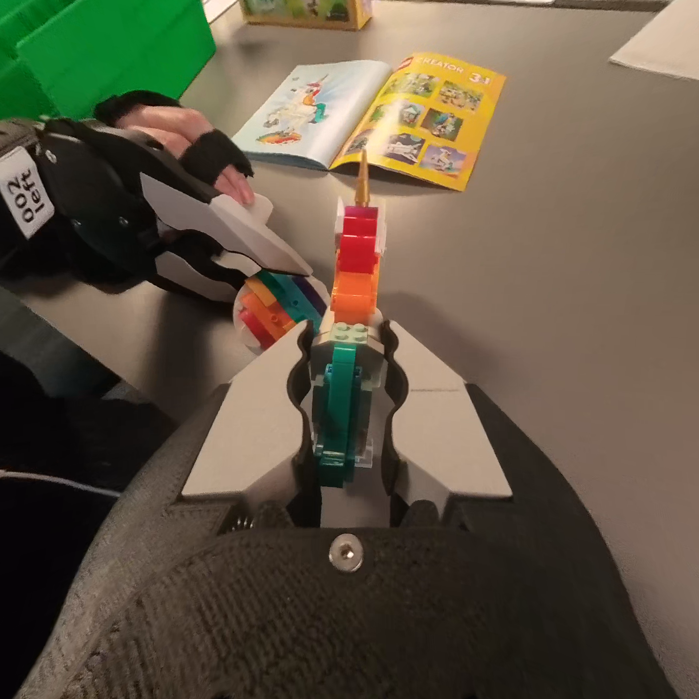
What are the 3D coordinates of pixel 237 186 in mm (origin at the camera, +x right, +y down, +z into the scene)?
(-71, -104, 188)

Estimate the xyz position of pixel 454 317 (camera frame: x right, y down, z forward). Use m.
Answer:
(0.068, -0.021, 0.192)

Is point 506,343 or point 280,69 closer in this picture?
point 506,343

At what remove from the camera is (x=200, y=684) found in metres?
0.04

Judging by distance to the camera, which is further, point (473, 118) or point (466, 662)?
point (473, 118)

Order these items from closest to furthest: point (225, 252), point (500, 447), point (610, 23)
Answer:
point (500, 447), point (225, 252), point (610, 23)

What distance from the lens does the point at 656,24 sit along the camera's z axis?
0.29m

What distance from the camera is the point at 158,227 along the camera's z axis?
0.641ft

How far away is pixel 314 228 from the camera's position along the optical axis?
0.796 ft

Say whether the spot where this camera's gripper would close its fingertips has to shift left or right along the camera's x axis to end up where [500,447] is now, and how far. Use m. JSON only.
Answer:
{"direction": "right", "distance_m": 0.038}

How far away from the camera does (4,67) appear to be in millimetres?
347

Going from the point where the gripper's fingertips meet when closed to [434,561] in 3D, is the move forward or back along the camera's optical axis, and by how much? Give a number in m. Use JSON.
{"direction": "back", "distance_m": 0.104}

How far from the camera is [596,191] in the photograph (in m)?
0.22

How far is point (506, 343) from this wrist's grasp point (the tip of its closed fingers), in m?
0.10

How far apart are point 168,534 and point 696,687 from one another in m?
0.20

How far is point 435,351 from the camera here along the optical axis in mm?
184

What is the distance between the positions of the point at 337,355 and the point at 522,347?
0.13 metres

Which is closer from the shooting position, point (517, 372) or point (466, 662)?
point (466, 662)

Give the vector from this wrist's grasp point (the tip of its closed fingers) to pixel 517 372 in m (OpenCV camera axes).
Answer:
(0.098, 0.027, 0.018)

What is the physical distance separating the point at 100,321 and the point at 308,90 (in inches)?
12.57

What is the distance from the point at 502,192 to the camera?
0.23m

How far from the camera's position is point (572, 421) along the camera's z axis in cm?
15.7

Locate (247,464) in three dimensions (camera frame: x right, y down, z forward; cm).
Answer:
(-2.4, 2.7, 6.9)

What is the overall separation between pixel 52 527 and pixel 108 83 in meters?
0.38

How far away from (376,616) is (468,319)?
174 mm

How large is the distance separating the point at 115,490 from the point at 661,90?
53.3cm

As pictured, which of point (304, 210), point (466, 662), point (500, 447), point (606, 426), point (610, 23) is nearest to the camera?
point (466, 662)
